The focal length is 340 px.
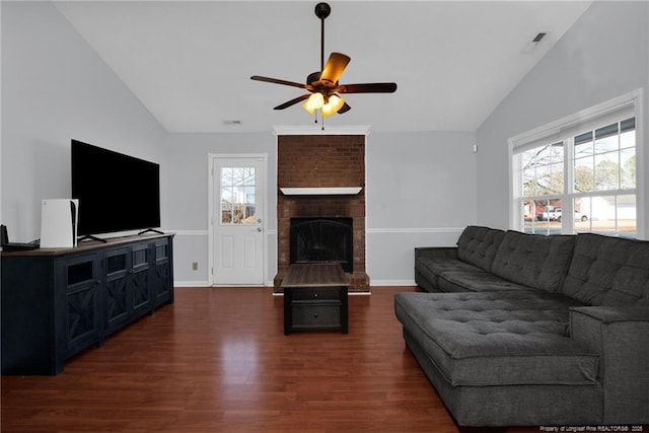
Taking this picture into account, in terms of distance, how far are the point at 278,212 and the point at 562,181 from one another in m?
3.60

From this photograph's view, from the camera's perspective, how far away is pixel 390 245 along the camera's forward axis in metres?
5.31

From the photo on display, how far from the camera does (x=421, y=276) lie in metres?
4.71

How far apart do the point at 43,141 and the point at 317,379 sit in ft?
9.88

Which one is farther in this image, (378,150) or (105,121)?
(378,150)

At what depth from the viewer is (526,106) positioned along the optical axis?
3984mm

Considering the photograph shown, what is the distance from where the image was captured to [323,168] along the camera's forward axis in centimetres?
517

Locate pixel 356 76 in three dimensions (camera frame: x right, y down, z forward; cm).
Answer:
(38, -164, 398)

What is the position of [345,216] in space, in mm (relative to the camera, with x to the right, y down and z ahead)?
(315, 0, 5137)

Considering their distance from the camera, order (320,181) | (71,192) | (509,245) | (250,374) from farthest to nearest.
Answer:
(320,181) > (509,245) > (71,192) > (250,374)

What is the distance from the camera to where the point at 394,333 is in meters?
3.21

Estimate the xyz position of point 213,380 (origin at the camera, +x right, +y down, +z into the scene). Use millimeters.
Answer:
(-762, 1127, 2326)

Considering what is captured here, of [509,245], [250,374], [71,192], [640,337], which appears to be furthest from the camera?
[509,245]

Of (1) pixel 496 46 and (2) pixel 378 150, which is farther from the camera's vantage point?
(2) pixel 378 150

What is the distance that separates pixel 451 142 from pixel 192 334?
449 centimetres

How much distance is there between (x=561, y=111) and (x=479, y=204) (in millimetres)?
2025

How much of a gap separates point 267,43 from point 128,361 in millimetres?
3217

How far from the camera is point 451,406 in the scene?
1776 mm

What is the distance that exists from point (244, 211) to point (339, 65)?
340 centimetres

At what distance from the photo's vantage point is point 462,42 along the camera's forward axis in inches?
138

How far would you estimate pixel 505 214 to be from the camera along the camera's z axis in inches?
176

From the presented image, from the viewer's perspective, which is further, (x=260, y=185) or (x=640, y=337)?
(x=260, y=185)

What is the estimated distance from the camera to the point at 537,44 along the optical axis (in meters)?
3.45
